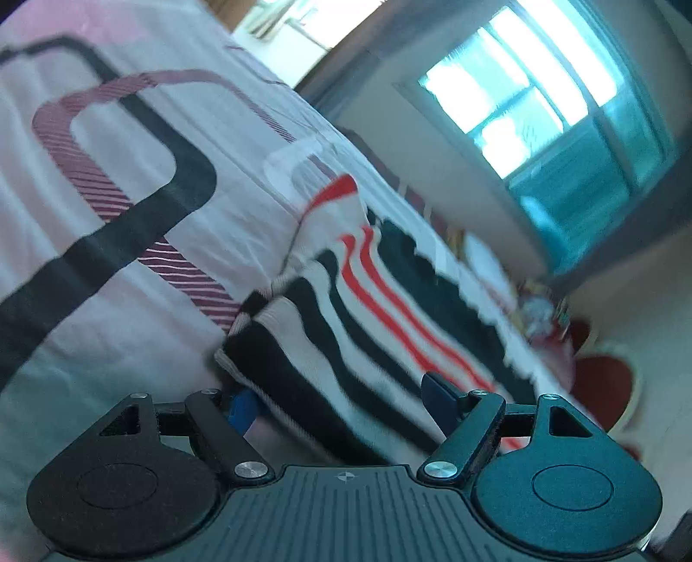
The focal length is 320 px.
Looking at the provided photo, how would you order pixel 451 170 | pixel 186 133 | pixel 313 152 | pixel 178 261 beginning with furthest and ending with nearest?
pixel 451 170 > pixel 313 152 > pixel 186 133 > pixel 178 261

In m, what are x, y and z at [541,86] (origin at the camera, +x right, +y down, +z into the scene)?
(1.164, -1.288, 1.356)

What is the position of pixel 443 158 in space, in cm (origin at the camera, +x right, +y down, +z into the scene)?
(55.8, -83.3, 171.8)

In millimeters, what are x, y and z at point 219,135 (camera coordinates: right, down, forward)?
(-101, -128, 214)

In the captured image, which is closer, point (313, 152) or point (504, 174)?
point (313, 152)

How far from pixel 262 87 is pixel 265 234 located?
0.255m

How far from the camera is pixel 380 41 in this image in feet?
4.066

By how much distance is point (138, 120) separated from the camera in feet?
0.507

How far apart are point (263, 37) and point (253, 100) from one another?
3.340 metres

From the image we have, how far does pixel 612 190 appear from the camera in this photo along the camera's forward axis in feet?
5.421

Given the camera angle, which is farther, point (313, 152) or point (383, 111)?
point (383, 111)

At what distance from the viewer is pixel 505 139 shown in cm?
163.8

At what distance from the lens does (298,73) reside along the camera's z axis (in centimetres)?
260.7

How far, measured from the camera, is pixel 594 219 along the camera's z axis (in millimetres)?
1806

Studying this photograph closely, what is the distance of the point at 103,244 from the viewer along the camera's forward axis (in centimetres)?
11.3

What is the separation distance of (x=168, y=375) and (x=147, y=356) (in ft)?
0.039

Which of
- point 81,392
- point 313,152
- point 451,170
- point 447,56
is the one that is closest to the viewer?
point 81,392

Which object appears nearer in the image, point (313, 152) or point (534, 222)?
point (313, 152)

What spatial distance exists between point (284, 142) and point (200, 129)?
99 millimetres

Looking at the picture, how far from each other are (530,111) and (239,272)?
2103 millimetres

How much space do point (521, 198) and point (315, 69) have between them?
5.061 feet

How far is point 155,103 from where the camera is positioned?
6.85 inches

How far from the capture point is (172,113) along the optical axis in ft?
0.605
